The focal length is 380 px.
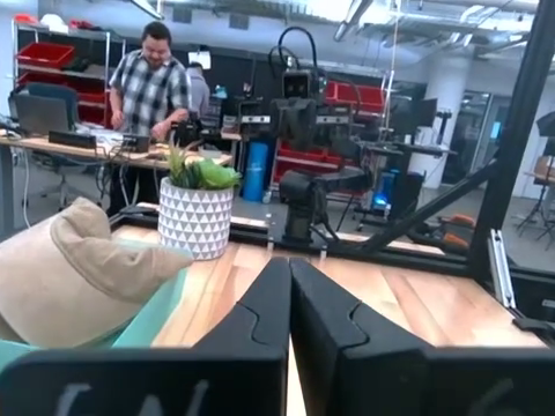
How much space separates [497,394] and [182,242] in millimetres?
623

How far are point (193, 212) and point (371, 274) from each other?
34.6cm

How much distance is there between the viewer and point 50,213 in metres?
3.07

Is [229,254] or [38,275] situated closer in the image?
[38,275]

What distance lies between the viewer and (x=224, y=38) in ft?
14.48

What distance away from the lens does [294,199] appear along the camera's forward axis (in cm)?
75.9

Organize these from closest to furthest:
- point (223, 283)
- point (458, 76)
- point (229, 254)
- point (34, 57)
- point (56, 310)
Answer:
point (56, 310) < point (223, 283) < point (229, 254) < point (34, 57) < point (458, 76)

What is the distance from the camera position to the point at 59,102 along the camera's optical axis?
2.24m

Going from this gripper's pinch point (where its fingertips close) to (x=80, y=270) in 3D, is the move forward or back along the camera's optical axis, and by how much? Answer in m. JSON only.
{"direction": "forward", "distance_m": 0.243}

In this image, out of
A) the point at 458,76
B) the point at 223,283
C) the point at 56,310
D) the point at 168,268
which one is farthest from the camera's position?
the point at 458,76

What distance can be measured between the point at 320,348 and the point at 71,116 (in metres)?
2.67

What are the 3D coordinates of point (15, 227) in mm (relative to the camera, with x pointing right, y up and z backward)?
(-1995, -145, -2714)

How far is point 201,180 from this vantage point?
0.63 metres

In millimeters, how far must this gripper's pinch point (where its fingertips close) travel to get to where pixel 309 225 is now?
664

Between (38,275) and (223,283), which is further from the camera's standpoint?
(223,283)

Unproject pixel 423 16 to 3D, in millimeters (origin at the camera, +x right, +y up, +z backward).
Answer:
(1721, 2261, -4523)

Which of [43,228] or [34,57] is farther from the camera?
[34,57]

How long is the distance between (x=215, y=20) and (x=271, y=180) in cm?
201.8

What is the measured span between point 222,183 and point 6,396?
0.62 metres

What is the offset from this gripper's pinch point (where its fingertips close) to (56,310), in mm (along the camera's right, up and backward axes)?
(-208, -74, -221)

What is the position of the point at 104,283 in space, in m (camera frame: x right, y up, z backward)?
(-0.175, -0.076, -0.366)

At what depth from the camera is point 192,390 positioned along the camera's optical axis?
3.5cm

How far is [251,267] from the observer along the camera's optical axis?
0.65m

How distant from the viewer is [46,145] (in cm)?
199.9

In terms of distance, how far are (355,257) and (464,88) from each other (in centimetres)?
449.8

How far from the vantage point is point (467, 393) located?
0.04 meters

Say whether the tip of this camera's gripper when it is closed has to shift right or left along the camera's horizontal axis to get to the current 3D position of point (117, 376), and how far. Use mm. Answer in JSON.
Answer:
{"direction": "left", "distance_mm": 18}
